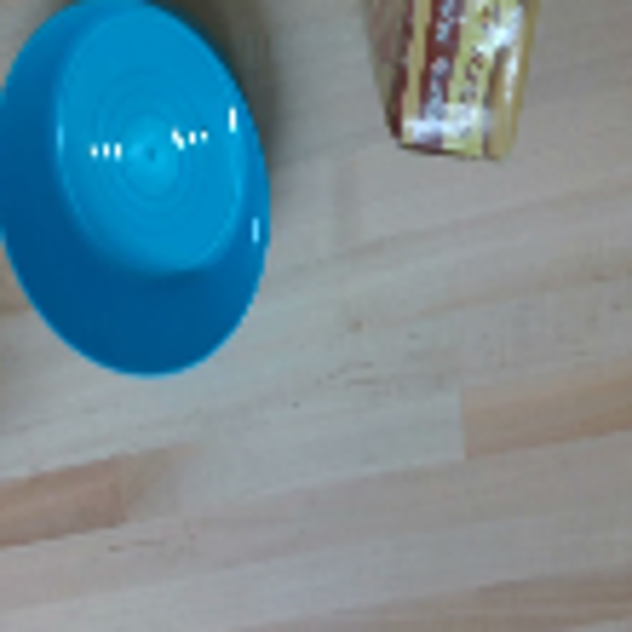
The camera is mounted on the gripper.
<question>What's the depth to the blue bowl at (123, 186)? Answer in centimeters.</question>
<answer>Around 41.0 cm</answer>
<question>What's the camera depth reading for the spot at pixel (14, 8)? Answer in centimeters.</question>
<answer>Around 39.0 cm</answer>
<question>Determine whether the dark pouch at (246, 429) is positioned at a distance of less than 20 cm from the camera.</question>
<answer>Not visible</answer>
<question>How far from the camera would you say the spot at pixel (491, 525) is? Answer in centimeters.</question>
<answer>Around 45.1 cm</answer>
